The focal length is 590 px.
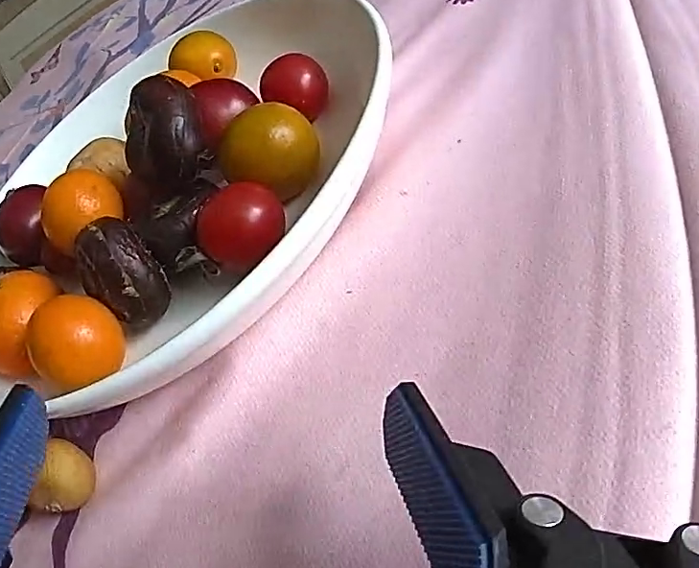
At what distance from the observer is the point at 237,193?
19.1 centimetres

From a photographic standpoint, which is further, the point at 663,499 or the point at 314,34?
the point at 314,34

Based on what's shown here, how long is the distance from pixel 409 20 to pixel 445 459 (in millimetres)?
246

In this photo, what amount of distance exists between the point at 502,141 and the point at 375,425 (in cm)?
10.6

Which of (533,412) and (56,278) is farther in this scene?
(56,278)

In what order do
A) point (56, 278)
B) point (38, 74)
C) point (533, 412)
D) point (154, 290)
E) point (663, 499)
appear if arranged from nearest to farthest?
point (663, 499) → point (533, 412) → point (154, 290) → point (56, 278) → point (38, 74)

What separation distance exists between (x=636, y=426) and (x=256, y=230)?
12.8cm

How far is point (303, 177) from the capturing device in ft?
0.686

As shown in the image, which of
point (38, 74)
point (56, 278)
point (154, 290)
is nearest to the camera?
point (154, 290)

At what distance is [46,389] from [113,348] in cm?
4.8

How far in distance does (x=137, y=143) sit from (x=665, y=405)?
0.648 ft

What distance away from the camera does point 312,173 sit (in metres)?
0.211

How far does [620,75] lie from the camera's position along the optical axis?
0.187 metres

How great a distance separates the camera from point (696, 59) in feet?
0.563

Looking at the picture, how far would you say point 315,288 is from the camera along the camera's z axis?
19.5cm

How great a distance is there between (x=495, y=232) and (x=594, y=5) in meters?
0.126

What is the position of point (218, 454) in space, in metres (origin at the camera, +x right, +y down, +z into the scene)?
(-0.038, 0.052, 0.172)

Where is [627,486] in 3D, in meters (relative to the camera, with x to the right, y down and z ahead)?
(0.062, 0.043, 0.113)

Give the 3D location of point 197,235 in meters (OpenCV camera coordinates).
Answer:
(-0.051, -0.016, 0.194)

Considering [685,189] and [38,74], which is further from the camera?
[38,74]

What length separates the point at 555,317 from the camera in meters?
0.149

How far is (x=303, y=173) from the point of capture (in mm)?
208

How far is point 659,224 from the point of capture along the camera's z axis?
0.147m
